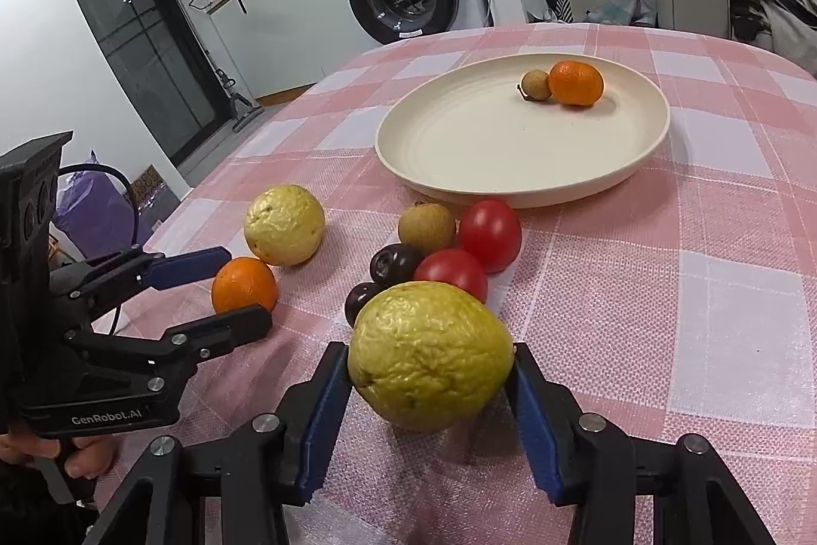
Do you know how wide the green-yellow fruit at (428, 358) is?
Answer: around 0.05 m
What is the depth value of the cream plate at (461, 137)?
Answer: around 0.25 m
In the actual world, the green-yellow fruit at (428, 358) is how far from the cream plate at (461, 137)?
Answer: around 0.19 m
What's the depth to the green-yellow fruit at (428, 358)?
Answer: around 0.10 m
